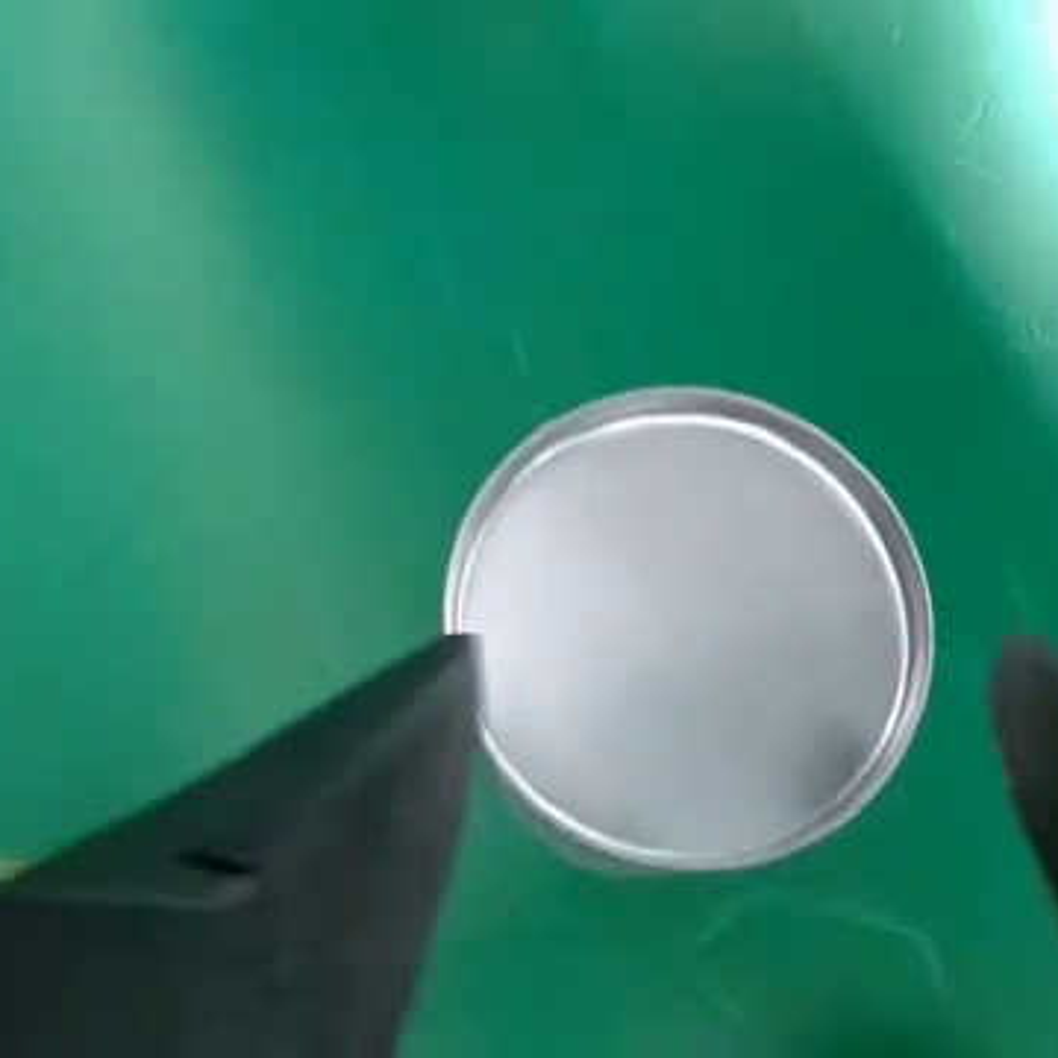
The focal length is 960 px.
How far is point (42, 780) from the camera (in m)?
0.206
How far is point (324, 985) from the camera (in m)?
0.069
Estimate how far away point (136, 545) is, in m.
0.227
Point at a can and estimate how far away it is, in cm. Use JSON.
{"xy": [689, 601], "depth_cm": 13.1}
